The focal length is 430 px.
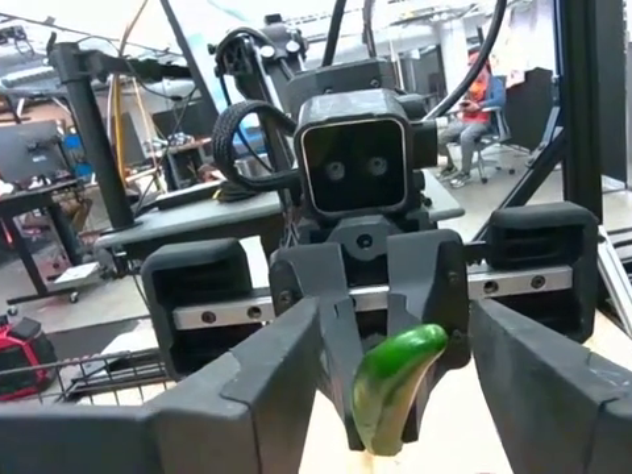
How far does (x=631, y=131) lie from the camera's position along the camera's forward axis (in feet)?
10.816

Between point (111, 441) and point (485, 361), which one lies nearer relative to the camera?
point (111, 441)

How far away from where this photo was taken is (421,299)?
0.144 meters

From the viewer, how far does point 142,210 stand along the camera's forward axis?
1.113 meters

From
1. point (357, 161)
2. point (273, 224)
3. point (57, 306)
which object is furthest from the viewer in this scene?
point (57, 306)

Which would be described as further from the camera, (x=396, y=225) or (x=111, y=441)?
(x=396, y=225)

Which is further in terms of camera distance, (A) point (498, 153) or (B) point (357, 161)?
(A) point (498, 153)

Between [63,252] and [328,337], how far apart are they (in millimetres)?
4489

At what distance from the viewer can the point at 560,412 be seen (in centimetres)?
6.3

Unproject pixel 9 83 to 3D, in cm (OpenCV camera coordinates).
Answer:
(-296.5, -149.5, 445.0)

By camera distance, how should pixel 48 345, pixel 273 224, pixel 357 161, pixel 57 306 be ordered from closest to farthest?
pixel 357 161, pixel 273 224, pixel 48 345, pixel 57 306

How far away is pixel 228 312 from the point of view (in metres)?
0.188

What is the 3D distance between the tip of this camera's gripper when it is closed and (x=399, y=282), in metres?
0.046

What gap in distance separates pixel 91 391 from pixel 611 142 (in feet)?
12.691

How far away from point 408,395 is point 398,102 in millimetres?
137

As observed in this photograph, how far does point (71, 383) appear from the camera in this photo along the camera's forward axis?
0.647 metres

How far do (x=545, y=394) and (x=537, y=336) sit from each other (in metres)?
0.013

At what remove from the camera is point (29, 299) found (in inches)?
148.86

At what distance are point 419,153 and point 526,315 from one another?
8.8 cm

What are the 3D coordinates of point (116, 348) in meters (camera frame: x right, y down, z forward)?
(-0.332, 0.187, 0.745)

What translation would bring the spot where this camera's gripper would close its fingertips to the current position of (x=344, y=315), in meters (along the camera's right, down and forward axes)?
(-0.011, 0.006, 0.036)

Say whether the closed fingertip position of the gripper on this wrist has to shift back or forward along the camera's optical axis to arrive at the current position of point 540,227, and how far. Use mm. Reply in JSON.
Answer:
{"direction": "forward", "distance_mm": 54}

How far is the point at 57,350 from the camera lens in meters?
2.816

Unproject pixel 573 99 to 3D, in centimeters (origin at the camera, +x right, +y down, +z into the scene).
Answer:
(29.4, -15.8, 45.9)

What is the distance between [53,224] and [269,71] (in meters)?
4.159

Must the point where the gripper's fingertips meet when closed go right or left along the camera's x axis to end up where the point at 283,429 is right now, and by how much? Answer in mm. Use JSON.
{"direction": "left", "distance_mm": 26}

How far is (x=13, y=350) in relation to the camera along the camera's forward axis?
237.8cm
